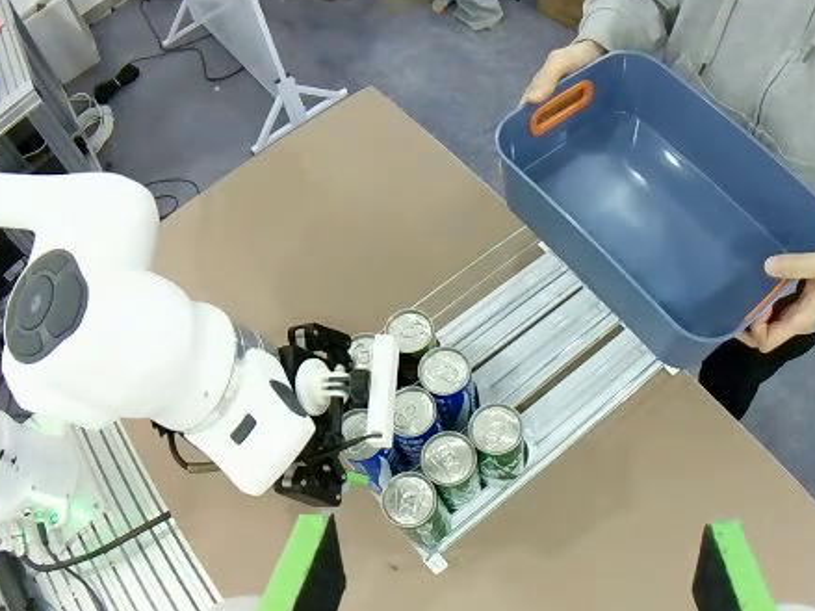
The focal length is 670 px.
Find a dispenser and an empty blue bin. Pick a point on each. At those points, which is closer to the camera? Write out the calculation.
Dispenser: at (533, 327), depth ≈ 81.5 cm
Empty blue bin: at (665, 216), depth ≈ 65.1 cm
Depths: 65.1 < 81.5
Closer: empty blue bin
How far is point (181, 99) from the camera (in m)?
2.252
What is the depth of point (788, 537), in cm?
70.0
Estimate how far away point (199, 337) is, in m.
0.377
